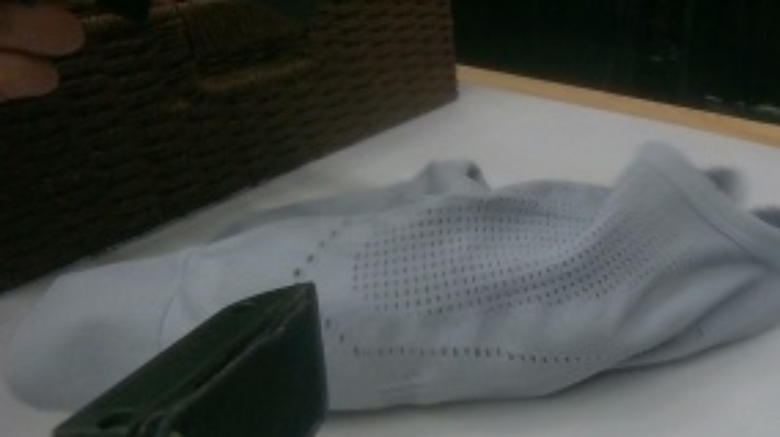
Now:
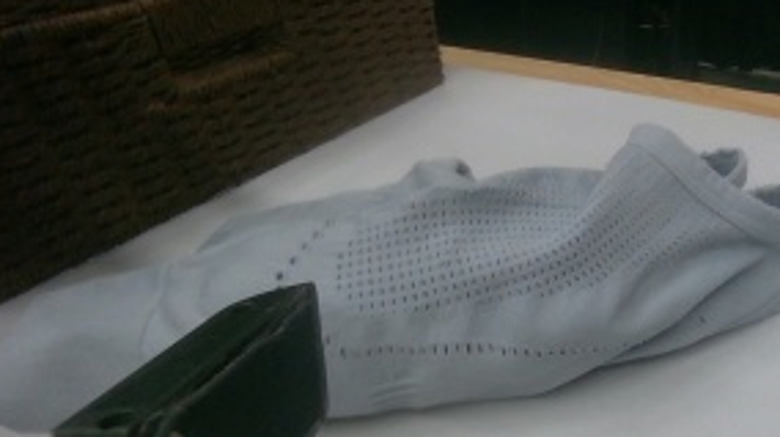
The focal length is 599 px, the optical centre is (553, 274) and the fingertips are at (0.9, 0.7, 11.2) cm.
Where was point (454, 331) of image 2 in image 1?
[464, 334]
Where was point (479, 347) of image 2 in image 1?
[487, 352]
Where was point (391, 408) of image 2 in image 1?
[397, 403]
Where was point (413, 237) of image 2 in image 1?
[428, 242]
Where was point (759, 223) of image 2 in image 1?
[758, 242]
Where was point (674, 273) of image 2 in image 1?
[678, 287]
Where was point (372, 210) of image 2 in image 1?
[389, 213]
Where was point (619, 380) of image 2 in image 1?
[620, 385]
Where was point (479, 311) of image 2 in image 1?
[489, 317]
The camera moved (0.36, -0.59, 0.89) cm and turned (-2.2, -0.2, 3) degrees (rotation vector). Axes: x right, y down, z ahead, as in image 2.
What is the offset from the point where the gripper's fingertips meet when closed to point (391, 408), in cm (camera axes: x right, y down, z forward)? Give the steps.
Match in image 1: (397, 403)
Lens distortion: small
Without the rotation = (397, 403) rotated by (2.2, 0.2, -3) degrees = (407, 387)
Parallax in y = 387 - 408 = -21 px
Pixels from centre = 387 - 274 = 113 px
Depth = (focal length · move down - pixels from centre · move ahead) / parallax = (599 · (-0.59) - 113 · 0.89) / (-21) = (-353.41 - 100.57) / (-21) = -453.98 / (-21) = 21.6 cm
Right of the camera = (x - centre x) · depth / focal length = (391 - 553) · 21.6 / 599 = -5.8 cm
Down from the camera = (y - centre y) · depth / focal length = (408 - 274) · 21.6 / 599 = 4.8 cm
From the fingertips = (right, down, depth) - fingertips = (-5.8, 4.8, 21.6) - (0.9, 0.7, 11.2) = (-6.7, 4.1, 10.4) cm
Would closing now pinch that exact spot? no
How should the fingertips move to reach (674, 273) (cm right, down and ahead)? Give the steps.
Match in image 1: (678, 287)
Lens distortion: small, but the parallax is too slight for a reliable depth
Depth ≈ 23.0 cm
Right of the camera = (x - centre x) · depth / focal length = (674 - 553) · 23.0 / 599 = 4.6 cm
Down from the camera = (y - centre y) · depth / focal length = (273 - 274) · 23.0 / 599 = 0.0 cm
From the fingertips = (right, down, depth) - fingertips = (4.6, 0.0, 23.0) - (0.9, 0.7, 11.2) = (3.7, -0.7, 11.8) cm
Would closing now pinch that exact spot? no
